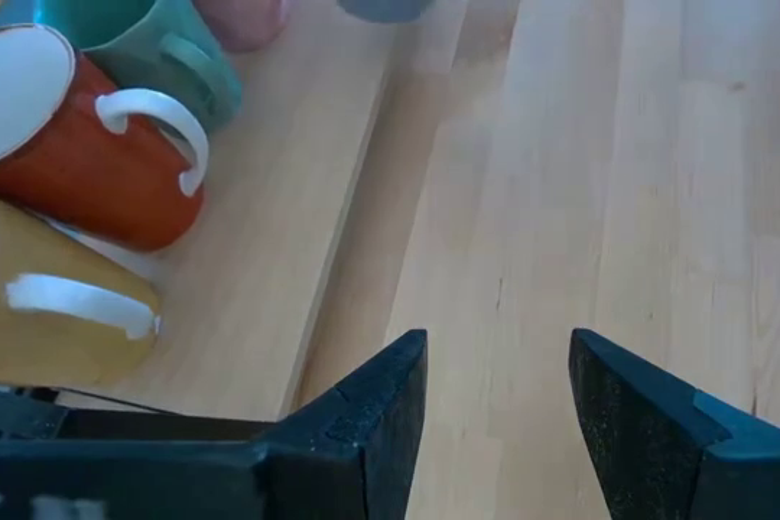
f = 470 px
Prompt: To reach the green mug at (146, 38) from the image centre, should the gripper move away from or towards the image's right edge?
Response: away from

Prompt: On which side of the green mug at (146, 38), right or left as the camera sees it, should a brace go so it doesn't tip when the gripper pulls it sideways?
Response: right

